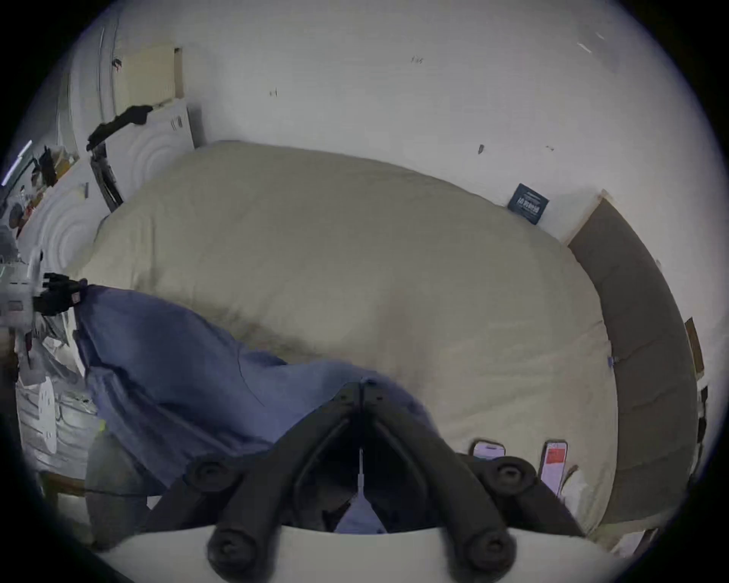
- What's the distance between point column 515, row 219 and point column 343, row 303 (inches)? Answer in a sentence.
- From point column 515, row 219 to point column 343, row 303 it is 31.6 in.
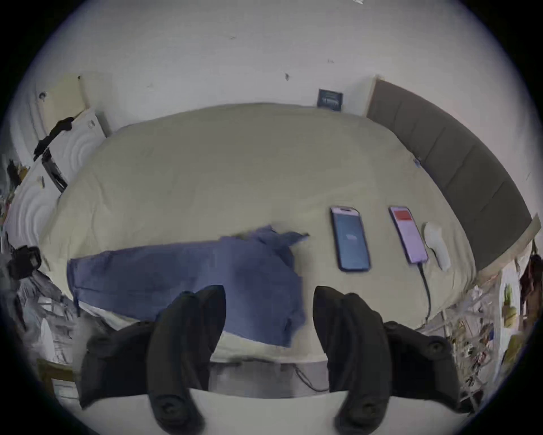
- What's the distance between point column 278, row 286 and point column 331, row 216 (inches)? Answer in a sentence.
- From point column 278, row 286 to point column 331, row 216 it is 8.2 in.
